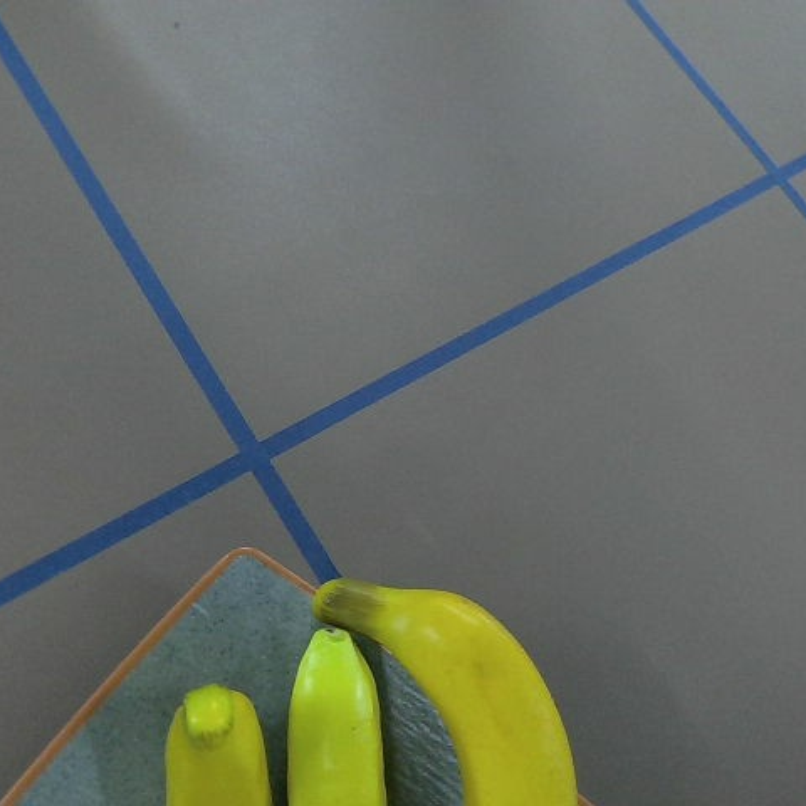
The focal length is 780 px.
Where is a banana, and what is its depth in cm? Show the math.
Location: (333, 729)
Edge pixels: (289, 717), (378, 717)
Span in the image = 378 − 289 = 89 px
Actual span ≈ 3.1 cm
Distance = focal length × actual span ÷ span in the image = 780 × 3.1 ÷ 89 = 27.2 cm
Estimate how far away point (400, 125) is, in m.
0.466
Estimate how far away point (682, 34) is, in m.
0.561
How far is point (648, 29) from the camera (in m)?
0.554
